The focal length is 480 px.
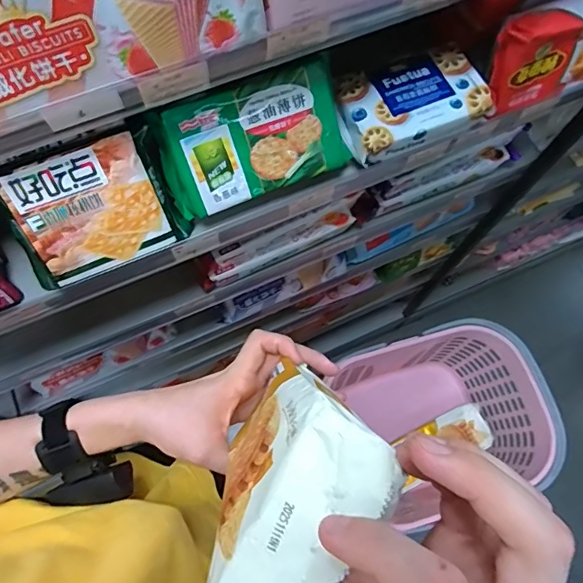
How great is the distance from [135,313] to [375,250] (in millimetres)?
431

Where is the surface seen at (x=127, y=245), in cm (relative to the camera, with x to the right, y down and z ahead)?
(-16.2, -4.5, 47.2)

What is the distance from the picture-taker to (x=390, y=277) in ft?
3.431

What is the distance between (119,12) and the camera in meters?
0.310

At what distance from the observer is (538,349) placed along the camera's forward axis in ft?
6.159

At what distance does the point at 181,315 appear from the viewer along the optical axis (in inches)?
26.59

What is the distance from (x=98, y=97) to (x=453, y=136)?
14.90 inches

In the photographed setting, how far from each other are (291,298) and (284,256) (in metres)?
0.187

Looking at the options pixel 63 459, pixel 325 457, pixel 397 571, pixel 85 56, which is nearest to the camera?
pixel 397 571

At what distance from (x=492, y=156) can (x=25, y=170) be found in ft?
1.987

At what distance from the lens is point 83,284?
48.5 cm

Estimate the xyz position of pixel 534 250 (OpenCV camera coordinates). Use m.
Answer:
(0.761, -0.130, 1.503)

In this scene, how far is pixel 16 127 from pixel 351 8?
26.9 centimetres

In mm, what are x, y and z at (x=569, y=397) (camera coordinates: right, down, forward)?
(995, 381, 1719)

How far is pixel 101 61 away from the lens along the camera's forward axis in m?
0.332

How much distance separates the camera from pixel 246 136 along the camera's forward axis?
463 millimetres

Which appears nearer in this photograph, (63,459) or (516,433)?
(63,459)

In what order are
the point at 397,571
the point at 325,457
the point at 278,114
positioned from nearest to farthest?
1. the point at 397,571
2. the point at 325,457
3. the point at 278,114

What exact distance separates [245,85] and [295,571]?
39.6cm

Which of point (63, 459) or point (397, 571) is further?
point (63, 459)

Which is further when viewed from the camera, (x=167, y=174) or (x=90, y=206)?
(x=167, y=174)

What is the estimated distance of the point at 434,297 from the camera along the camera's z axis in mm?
1500

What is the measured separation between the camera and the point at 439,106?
1.662 feet
